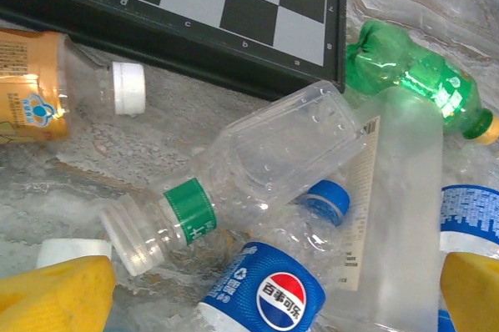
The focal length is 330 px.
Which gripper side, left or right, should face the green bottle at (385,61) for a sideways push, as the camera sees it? right
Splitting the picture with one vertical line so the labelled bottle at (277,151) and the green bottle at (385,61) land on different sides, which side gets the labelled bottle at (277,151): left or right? left
